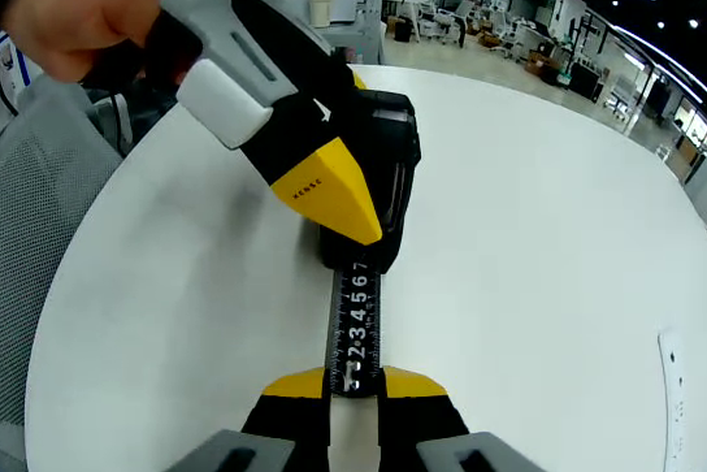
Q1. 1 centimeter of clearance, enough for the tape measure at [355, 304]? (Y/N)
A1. N

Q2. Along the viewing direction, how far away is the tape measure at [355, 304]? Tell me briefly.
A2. The tape measure at [355, 304] is at a depth of 13.5 centimeters.

